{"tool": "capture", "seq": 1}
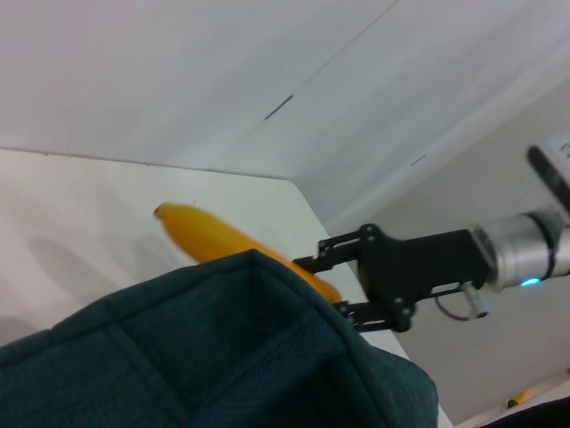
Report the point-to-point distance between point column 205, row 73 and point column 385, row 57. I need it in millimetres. 266 millimetres.
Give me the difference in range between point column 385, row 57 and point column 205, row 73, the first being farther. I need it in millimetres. 172 millimetres.
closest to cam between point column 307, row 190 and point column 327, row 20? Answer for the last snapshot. Point column 327, row 20.
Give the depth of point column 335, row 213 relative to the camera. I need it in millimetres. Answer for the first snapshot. 1278 millimetres.
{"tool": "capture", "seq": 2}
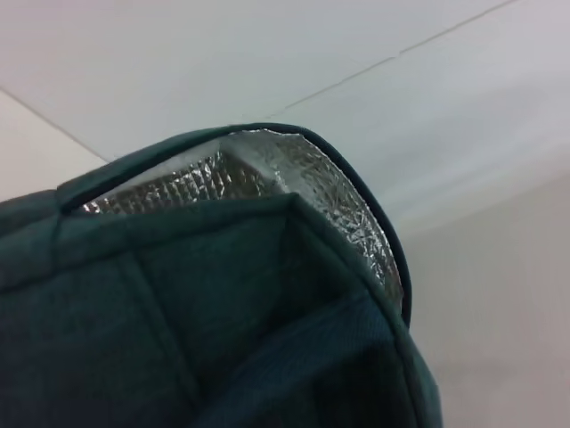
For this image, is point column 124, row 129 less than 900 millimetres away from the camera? Yep.
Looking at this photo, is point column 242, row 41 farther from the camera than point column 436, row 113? Nope.
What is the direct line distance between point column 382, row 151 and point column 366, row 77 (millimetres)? 235 millimetres.
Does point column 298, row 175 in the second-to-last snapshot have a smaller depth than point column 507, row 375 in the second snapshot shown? Yep.
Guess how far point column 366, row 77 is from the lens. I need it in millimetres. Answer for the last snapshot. 600 millimetres.
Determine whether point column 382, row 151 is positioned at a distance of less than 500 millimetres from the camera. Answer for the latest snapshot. Nope.
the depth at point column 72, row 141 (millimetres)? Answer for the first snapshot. 470 millimetres.
